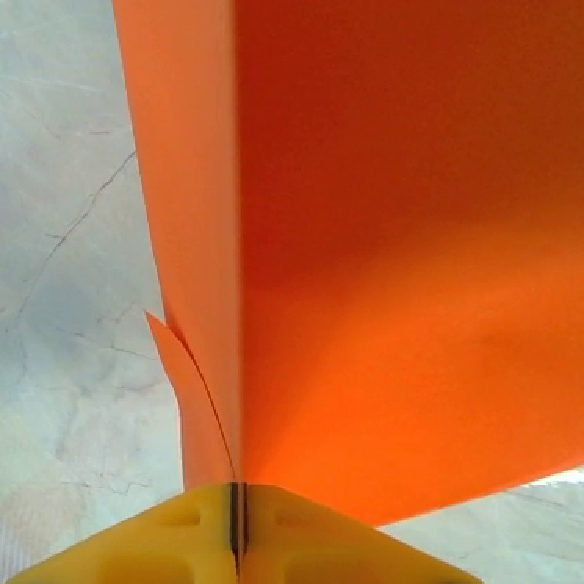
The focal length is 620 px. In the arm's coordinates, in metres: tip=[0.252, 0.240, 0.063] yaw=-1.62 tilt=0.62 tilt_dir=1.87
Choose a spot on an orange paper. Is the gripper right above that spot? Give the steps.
Orange paper: at (437, 136)
Where the gripper would land: (353, 363)
Offset right in the image ≈ 0.006 m
Offset up in the image ≈ 0.047 m
Image right, in the arm's axes = (cos(yaw), sin(yaw)) = (cos(-1.62), sin(-1.62)) = (-0.049, -0.999)
Image up, in the arm's axes = (-sin(yaw), cos(yaw)) = (0.999, -0.049)
Move = offset right · image right + offset up · image up = 0.006 · (-0.049, -0.999) + 0.047 · (0.999, -0.049) = (0.047, -0.008) m
Goal = tip + move = (0.252, 0.240) + (0.047, -0.008) = (0.299, 0.232) m
Length of the move = √(0.047² + (-0.008)²) = 0.048 m
Lined up (within 0.02 m)? 0.048 ≥ 0.02, so no
